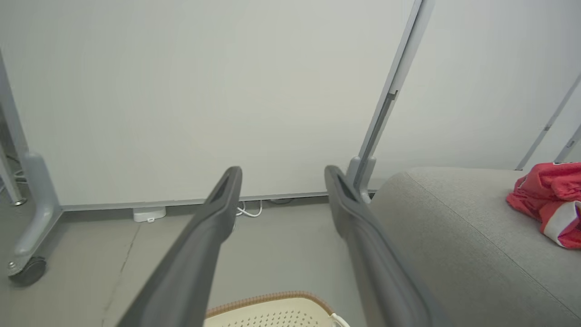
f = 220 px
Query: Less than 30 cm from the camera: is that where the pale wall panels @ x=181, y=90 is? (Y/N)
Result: N
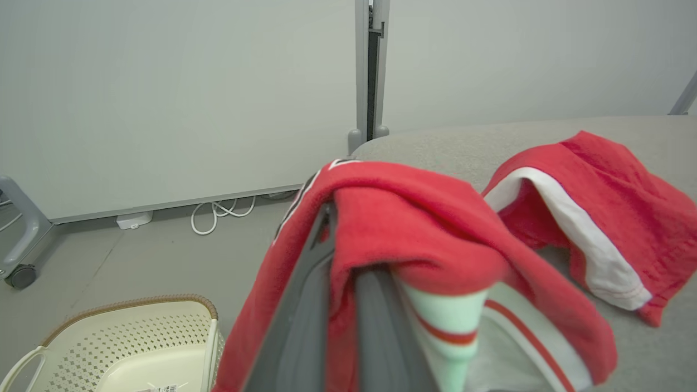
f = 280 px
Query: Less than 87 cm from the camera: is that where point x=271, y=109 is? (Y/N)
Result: Y
